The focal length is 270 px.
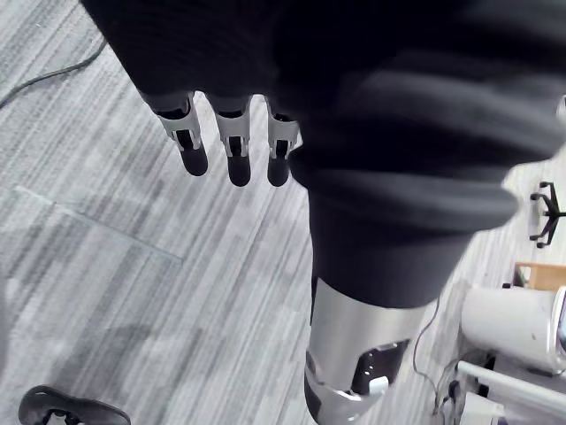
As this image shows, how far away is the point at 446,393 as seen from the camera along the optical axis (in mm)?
1376

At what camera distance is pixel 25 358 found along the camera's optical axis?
0.46m

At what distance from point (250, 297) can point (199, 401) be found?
26.3cm

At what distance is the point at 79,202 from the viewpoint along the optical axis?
19.37 inches

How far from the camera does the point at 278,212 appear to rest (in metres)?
0.75

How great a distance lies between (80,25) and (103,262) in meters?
0.43

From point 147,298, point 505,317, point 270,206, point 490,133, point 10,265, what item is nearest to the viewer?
point 490,133

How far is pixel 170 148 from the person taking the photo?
57.2 cm

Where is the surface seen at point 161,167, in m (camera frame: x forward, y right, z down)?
(0.567, -0.277, -0.112)

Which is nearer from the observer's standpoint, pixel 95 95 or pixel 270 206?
pixel 95 95

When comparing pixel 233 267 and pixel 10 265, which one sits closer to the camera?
pixel 10 265

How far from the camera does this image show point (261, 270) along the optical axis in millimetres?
722

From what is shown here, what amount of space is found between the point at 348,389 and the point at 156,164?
59.5 cm

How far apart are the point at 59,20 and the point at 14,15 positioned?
0.211 feet

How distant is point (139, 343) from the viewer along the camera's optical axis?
560mm

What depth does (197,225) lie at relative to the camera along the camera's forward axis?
61.7 cm

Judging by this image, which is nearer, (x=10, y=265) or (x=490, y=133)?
(x=490, y=133)

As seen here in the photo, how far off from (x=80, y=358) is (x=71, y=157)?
1.240 feet

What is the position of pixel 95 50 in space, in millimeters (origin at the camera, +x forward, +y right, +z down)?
(487, -361, -314)

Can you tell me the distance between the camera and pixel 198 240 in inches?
24.41

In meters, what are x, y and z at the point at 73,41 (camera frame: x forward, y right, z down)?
(0.468, -0.388, -0.319)

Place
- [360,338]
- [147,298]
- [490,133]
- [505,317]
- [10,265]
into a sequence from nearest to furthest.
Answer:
[490,133], [360,338], [10,265], [147,298], [505,317]

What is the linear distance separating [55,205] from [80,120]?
0.527 ft
